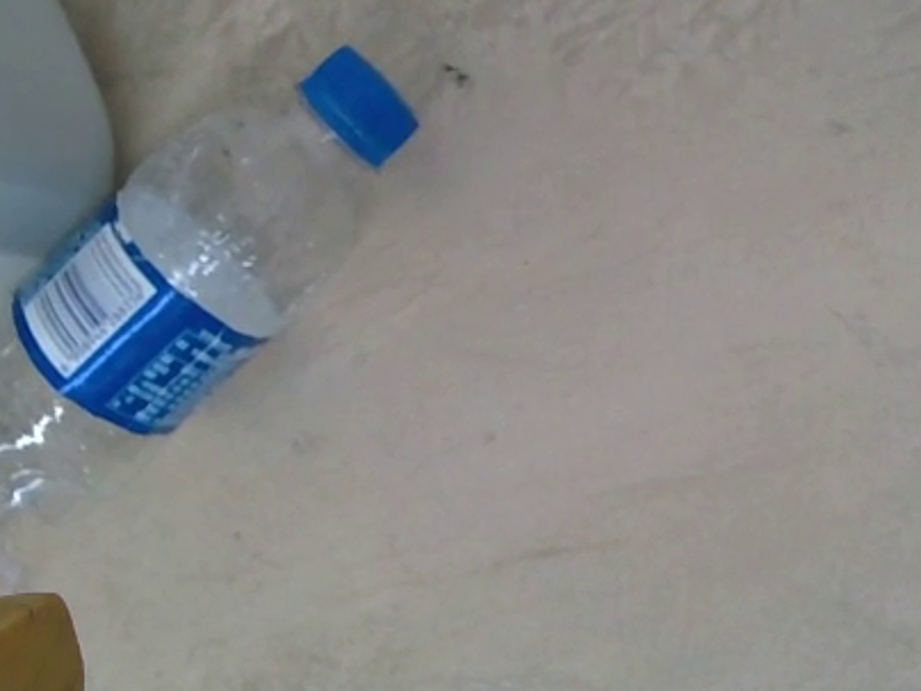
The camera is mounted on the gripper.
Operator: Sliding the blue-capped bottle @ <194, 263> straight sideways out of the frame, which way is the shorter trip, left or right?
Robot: left
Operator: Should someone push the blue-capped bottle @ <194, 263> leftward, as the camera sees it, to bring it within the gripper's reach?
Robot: no
